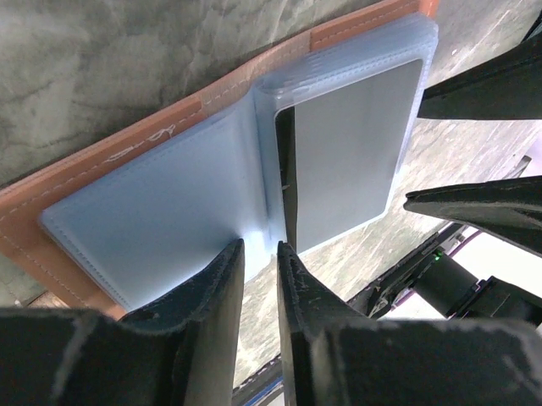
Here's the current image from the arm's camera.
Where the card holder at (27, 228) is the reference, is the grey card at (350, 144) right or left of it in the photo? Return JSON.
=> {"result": "right"}
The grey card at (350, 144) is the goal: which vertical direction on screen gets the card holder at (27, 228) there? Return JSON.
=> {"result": "up"}
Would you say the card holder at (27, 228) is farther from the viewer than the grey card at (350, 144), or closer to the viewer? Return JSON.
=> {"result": "closer"}
